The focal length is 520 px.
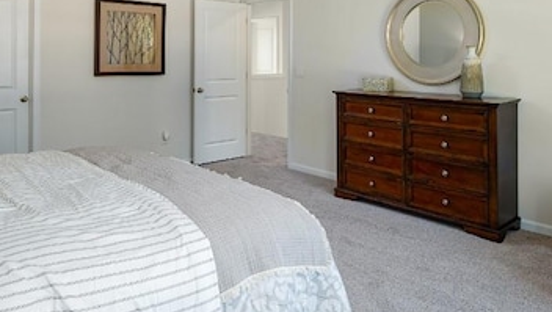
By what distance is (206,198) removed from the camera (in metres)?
1.92

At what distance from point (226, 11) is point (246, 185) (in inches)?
171

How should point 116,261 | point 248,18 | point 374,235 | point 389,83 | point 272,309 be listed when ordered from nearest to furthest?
point 116,261 < point 272,309 < point 374,235 < point 389,83 < point 248,18

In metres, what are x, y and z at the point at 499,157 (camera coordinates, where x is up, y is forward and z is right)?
(-0.01, 3.68, 1.53)

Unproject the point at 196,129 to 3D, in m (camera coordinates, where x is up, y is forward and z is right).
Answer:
(0.31, 5.97, -0.92)

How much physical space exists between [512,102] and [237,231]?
2.82 m

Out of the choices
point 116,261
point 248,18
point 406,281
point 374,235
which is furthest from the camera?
point 248,18

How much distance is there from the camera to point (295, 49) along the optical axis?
221 inches

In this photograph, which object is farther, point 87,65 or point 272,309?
point 87,65

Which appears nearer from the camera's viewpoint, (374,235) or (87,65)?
(374,235)

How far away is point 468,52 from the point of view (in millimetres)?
4012

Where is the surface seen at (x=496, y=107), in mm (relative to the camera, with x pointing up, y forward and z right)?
(332, 3595, 1483)

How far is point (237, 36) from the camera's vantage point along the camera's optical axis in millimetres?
6250

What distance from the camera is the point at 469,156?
3.76 meters

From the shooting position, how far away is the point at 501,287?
2.92m

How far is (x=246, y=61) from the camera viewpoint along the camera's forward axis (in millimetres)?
6411

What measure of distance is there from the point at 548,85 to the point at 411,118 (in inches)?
37.6

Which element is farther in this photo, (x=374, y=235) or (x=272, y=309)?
(x=374, y=235)

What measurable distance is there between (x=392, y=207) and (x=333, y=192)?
2.30 feet

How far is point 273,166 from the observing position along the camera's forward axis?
5999 mm

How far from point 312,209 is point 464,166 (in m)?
1.24

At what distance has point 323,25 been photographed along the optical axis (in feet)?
17.3

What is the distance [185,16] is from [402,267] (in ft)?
12.6
